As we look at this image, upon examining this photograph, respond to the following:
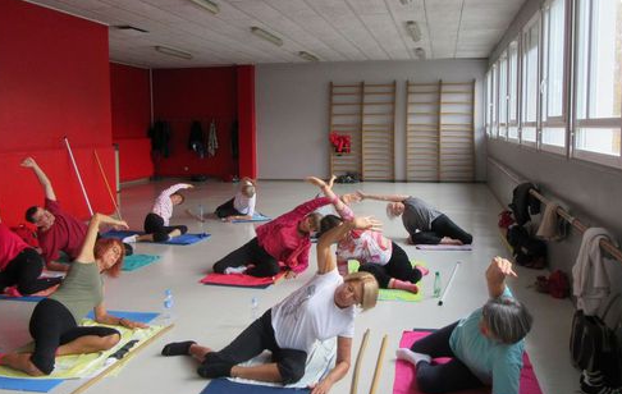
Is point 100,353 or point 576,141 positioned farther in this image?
point 576,141

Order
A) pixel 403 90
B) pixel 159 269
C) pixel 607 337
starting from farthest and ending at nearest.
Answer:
pixel 403 90 > pixel 159 269 > pixel 607 337

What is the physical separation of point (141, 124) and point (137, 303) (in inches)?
416

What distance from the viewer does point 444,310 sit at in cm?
425

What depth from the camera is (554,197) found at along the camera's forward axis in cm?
517

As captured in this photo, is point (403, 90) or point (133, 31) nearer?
point (133, 31)

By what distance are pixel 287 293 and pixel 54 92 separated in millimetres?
4533

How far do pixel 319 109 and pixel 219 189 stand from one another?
3315 millimetres

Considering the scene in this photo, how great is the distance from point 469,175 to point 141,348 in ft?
35.2

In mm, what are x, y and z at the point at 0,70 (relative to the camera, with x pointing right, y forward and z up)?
(-3464, 6625, 1411)

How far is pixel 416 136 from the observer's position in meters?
13.4

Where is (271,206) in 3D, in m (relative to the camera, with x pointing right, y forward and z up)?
(-0.63, 9.64, -0.15)

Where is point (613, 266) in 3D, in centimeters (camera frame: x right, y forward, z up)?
(170, 328, -39)

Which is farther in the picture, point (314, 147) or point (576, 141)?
point (314, 147)

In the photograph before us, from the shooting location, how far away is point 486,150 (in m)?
12.9

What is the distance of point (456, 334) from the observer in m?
3.08

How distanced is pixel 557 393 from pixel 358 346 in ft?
3.76

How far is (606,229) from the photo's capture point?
11.5 ft

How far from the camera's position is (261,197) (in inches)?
428

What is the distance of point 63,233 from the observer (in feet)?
18.1

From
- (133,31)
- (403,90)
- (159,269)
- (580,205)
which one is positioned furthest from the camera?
(403,90)

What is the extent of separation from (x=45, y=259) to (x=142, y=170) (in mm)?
8623

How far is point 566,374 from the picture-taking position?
313cm
